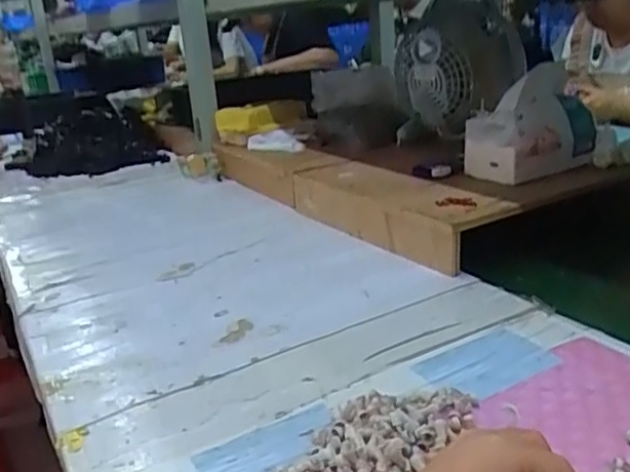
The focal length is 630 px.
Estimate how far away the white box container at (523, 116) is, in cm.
89.6
